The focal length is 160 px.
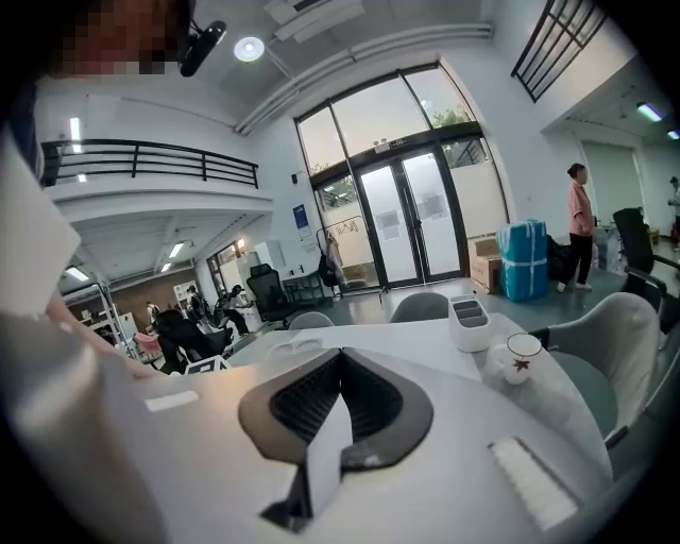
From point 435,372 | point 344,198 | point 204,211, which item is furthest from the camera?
point 344,198

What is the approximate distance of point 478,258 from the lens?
188.1cm

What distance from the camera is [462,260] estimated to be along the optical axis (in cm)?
237.0

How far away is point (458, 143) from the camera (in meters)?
1.900

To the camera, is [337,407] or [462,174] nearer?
[337,407]

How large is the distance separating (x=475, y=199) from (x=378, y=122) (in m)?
2.150

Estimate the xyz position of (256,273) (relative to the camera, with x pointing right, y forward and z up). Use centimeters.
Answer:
(-128.1, 222.9, -5.9)

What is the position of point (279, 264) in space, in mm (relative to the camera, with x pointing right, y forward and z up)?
(-1361, 3365, 124)

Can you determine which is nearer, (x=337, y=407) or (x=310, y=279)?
(x=337, y=407)

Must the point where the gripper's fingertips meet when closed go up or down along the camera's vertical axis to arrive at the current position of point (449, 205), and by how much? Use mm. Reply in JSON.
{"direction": "up", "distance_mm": 1113}

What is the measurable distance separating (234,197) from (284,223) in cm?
111.7

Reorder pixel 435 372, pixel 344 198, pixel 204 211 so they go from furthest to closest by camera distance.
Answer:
pixel 344 198, pixel 204 211, pixel 435 372

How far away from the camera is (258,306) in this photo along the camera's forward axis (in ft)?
6.918

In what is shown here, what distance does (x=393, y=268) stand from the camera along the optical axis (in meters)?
2.883

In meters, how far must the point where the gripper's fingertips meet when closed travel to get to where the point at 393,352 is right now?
0.414

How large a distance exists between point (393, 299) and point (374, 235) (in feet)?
3.884

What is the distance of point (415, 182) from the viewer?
237.7cm

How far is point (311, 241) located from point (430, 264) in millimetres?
2252

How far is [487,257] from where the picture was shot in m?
1.726

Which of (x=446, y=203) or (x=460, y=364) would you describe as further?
(x=446, y=203)

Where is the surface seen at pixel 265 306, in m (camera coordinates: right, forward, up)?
(-1.124, 2.173, -0.537)

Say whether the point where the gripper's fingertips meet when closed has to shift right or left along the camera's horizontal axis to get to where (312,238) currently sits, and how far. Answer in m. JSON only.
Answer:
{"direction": "left", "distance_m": 0.565}

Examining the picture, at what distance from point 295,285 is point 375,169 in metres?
2.735

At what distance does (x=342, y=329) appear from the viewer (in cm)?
64.7

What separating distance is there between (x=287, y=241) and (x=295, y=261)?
1.547 ft

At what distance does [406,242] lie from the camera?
8.835ft

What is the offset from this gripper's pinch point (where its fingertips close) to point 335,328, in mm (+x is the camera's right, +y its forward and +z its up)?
(-24, 569, -206)
